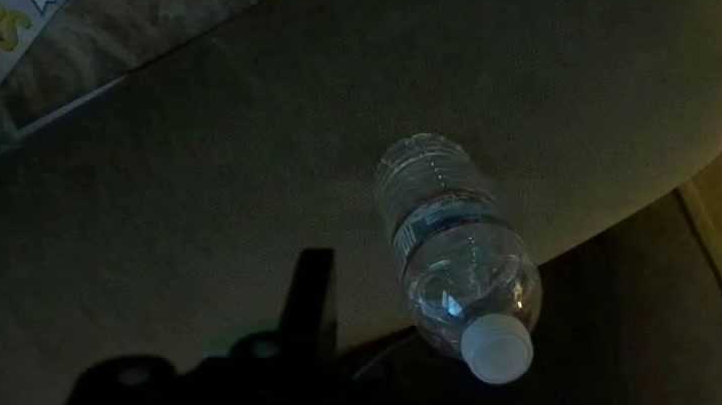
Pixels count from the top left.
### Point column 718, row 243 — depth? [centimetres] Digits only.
84.3

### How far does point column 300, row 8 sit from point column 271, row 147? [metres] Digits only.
0.099

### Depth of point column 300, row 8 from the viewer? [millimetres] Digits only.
498

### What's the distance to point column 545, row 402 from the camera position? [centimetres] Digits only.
64.6

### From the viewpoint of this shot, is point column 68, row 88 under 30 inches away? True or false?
true

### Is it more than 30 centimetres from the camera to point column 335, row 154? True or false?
true

